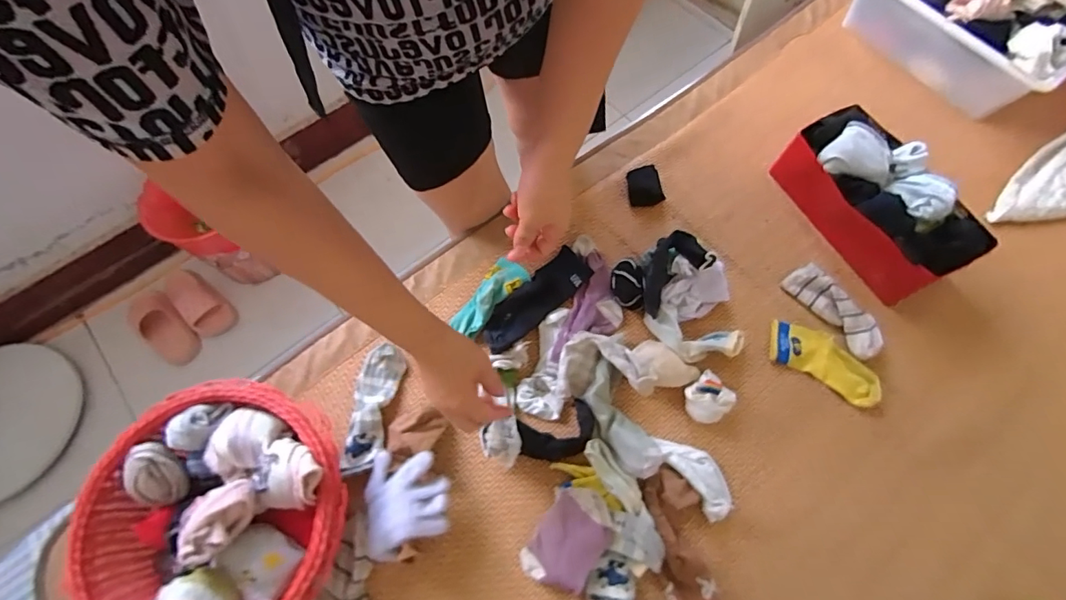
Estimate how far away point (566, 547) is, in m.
0.54
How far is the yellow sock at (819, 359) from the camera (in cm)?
66.8
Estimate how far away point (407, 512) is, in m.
0.53
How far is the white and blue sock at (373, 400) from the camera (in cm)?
62.0
